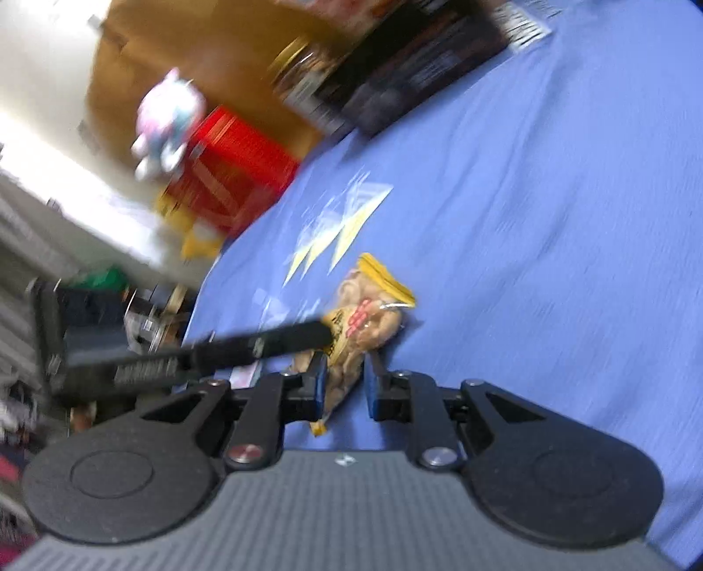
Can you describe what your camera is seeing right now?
My gripper is at a small clear and yellow snack packet on a table with a blue cloth, with a jar, a red item, a plush toy and other things blurred in the background.
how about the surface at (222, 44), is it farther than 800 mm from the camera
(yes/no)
No
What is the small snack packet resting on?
A blue cloth
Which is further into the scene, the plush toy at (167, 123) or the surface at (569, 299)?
That would be the plush toy at (167, 123).
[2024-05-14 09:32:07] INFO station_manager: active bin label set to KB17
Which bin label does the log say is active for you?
KB17
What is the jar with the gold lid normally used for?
Storing food
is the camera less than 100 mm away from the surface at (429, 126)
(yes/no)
No
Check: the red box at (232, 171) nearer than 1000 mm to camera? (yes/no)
Yes
